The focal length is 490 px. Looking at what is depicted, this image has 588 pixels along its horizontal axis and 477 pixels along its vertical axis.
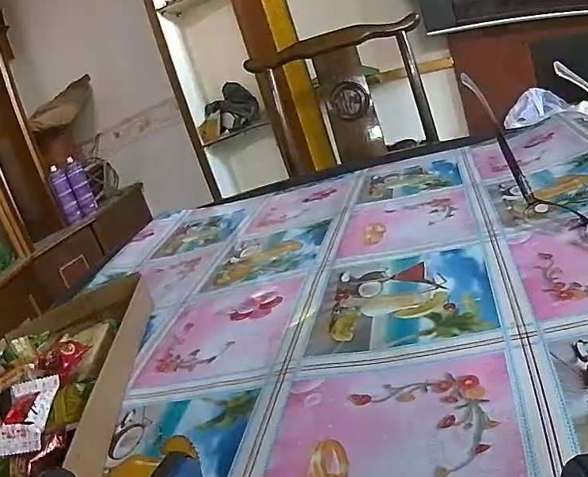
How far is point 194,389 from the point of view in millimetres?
321

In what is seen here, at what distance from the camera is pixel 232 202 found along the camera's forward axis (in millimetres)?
800

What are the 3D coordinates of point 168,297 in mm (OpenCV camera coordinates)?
(-136, 59, 508)

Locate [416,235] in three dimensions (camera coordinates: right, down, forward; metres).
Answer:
(0.110, -0.004, 0.429)

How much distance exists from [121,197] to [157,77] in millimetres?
470

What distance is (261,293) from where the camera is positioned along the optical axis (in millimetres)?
426

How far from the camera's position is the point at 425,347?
0.897 ft

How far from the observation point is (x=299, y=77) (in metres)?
1.612

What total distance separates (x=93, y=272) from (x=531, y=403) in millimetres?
660

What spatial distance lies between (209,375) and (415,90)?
1033mm

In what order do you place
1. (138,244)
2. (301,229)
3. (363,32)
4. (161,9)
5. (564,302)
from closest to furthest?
(564,302) < (301,229) < (138,244) < (363,32) < (161,9)

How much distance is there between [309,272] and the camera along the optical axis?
430mm

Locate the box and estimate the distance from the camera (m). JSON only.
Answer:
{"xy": [104, 401], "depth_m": 0.307}

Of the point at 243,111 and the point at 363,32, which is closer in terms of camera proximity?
the point at 363,32

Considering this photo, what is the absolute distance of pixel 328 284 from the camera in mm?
393

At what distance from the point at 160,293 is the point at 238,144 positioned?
1287 mm

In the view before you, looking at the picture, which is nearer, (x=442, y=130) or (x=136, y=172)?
(x=442, y=130)

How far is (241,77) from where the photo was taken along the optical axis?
167.3cm
